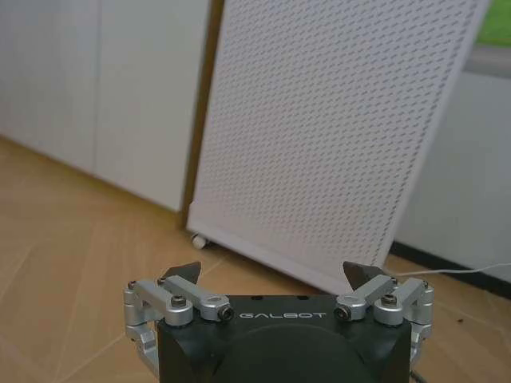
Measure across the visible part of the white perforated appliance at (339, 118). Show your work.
Actual span ≈ 54.6 cm
Endpoints: (215, 68), (425, 153)
Span in pixels = √((425 - 215)² + (153 - 68)²) = 227 px
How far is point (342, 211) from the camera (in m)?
0.745
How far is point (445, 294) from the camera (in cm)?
105.2
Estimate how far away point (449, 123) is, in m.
1.050
